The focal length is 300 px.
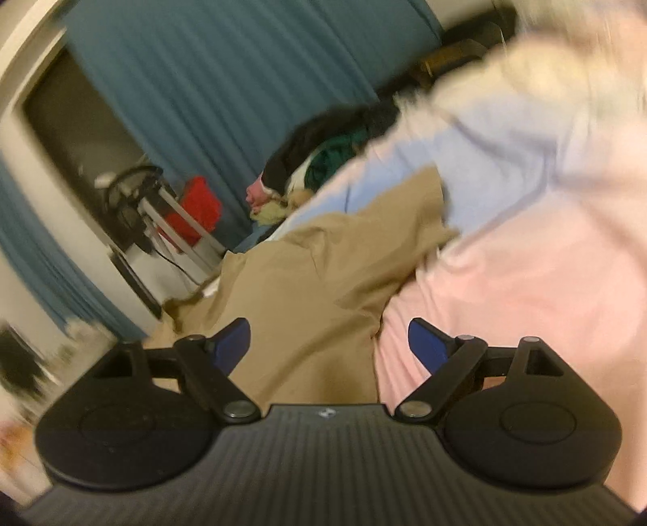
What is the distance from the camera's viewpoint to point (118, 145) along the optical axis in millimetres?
1393

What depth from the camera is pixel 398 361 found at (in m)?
0.19

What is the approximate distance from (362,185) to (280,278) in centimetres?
18.2

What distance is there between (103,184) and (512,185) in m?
1.20

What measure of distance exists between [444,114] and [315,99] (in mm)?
1155

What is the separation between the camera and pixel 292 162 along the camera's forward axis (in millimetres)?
1070

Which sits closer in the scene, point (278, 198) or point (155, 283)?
point (278, 198)

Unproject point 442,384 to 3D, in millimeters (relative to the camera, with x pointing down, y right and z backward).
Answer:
(33, 28, -66)

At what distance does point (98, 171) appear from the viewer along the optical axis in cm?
141.5

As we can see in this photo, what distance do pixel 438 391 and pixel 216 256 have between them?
120.6cm

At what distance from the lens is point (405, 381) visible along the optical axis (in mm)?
174

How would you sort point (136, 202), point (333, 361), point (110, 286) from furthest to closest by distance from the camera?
1. point (110, 286)
2. point (136, 202)
3. point (333, 361)

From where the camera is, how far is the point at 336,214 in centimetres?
34.9

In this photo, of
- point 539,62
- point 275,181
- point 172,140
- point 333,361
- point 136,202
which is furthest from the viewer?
point 172,140

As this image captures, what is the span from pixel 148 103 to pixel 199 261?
0.91 m

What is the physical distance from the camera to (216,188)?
1381mm

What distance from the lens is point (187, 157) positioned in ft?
4.31

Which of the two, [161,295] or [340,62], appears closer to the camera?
[340,62]

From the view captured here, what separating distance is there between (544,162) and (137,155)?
6.137 feet

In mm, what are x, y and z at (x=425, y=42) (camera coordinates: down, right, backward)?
(-1221, 557, -1368)

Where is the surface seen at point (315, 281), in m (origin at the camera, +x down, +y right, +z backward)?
(0.028, -0.013, -0.291)

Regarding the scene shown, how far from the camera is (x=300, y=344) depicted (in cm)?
23.6

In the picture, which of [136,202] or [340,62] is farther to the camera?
[340,62]
